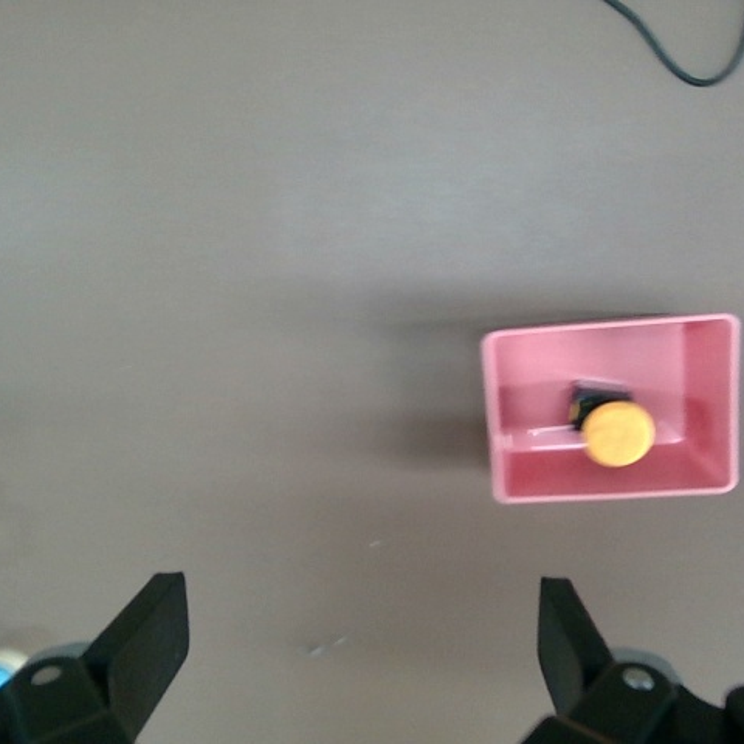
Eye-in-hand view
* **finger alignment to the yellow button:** right: 13.4 cm / up: 0.6 cm
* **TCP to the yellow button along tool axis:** 18.3 cm
